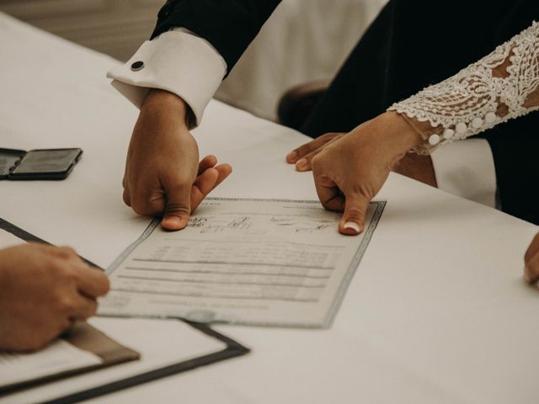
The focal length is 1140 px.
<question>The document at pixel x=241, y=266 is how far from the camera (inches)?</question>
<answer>Looks like 33.6 in.</answer>
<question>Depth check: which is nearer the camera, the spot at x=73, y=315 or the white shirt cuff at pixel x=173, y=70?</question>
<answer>The spot at x=73, y=315 is closer to the camera.</answer>
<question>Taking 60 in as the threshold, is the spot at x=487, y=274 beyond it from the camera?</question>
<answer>nope</answer>
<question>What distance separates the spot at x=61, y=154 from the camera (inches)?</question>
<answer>Estimated at 43.8 in.</answer>
